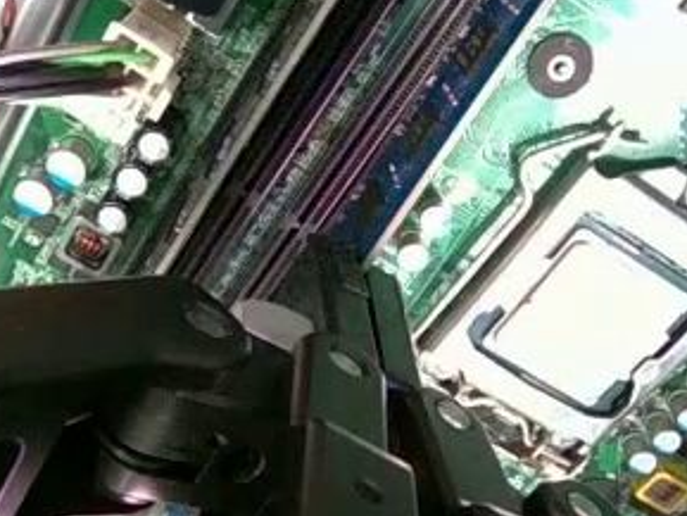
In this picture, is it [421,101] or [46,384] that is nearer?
[46,384]

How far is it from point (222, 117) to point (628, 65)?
7.6 cm

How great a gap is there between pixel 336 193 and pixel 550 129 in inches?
1.67

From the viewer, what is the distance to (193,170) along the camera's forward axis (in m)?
0.181

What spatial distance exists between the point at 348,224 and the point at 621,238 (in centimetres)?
5.4

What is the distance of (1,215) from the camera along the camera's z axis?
0.646 ft

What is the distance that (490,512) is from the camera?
0.104 meters

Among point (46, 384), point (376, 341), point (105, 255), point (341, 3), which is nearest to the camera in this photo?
point (46, 384)

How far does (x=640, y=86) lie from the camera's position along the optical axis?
184mm

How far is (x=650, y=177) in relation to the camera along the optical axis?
0.188 meters

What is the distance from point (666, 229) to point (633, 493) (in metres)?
0.069

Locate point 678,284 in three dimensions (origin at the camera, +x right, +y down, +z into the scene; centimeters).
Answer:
(6.7, 0.6, 19.7)

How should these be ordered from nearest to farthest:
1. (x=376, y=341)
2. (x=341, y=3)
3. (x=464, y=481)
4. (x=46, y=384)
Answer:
(x=46, y=384)
(x=464, y=481)
(x=376, y=341)
(x=341, y=3)

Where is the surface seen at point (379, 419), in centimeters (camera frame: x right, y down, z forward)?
(0.4, 2.0, 11.5)

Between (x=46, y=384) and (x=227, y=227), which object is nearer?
(x=46, y=384)

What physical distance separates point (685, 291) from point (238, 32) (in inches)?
4.05

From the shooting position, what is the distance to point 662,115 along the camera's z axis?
18.6 cm

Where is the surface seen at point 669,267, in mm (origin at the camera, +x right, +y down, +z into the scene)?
(65, 2, 196)

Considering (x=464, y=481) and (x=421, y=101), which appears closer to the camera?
(x=464, y=481)

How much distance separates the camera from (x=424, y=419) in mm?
126

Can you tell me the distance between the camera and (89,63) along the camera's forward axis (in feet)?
0.493

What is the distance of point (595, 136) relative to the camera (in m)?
0.187

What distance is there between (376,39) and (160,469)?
0.314 feet
